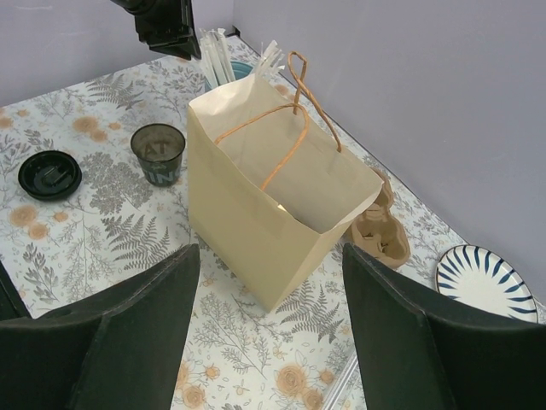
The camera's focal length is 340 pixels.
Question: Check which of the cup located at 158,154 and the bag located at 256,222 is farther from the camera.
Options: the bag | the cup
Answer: the cup

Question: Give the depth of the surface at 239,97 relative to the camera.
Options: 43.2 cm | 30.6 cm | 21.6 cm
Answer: 43.2 cm

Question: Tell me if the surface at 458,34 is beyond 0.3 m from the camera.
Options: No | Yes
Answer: Yes

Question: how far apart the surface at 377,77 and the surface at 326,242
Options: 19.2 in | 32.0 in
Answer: 19.2 in

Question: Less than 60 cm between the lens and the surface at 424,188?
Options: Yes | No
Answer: No

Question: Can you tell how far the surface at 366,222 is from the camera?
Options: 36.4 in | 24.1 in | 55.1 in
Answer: 24.1 in

